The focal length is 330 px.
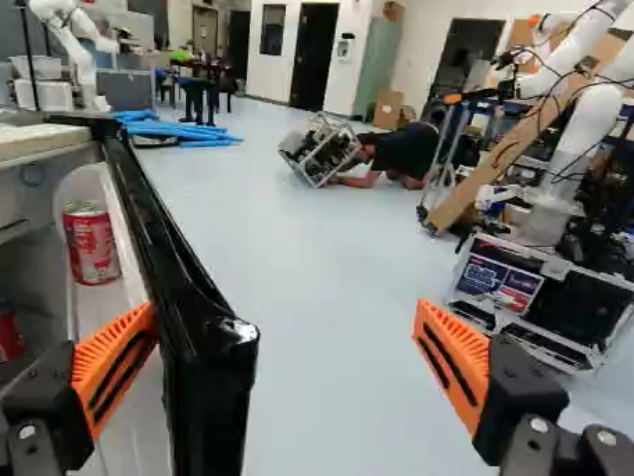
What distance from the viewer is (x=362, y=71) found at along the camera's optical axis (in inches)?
248.72

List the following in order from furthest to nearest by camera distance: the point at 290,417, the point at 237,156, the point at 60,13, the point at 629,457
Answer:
the point at 237,156
the point at 60,13
the point at 290,417
the point at 629,457

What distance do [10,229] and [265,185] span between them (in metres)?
2.356

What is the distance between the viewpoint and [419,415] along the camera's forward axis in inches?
42.63

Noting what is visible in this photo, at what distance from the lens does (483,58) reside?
619.8 centimetres

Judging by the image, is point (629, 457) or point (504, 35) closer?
point (629, 457)

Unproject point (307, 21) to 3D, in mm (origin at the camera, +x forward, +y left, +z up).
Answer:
(6709, 203, 4418)

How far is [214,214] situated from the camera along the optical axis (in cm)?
207.9

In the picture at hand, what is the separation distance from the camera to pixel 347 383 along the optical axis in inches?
43.94

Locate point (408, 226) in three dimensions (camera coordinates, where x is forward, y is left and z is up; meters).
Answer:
(2.454, -0.655, 0.078)

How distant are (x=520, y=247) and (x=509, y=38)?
610.2 cm

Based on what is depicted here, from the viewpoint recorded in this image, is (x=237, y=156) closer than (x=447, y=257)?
No

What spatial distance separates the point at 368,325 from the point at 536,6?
22.053ft

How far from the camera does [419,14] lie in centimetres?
637.7

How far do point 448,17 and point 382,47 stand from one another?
123.1cm

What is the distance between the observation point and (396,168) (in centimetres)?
303.6

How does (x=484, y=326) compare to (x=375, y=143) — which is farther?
(x=375, y=143)

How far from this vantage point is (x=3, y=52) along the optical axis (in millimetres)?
2341

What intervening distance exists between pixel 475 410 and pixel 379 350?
1242mm

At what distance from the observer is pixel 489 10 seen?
5874 mm

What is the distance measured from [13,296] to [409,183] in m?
3.077

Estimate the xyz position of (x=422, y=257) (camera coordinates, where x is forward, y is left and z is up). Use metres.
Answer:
(2.066, -0.632, -0.120)

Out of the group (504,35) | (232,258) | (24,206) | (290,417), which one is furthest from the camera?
(504,35)
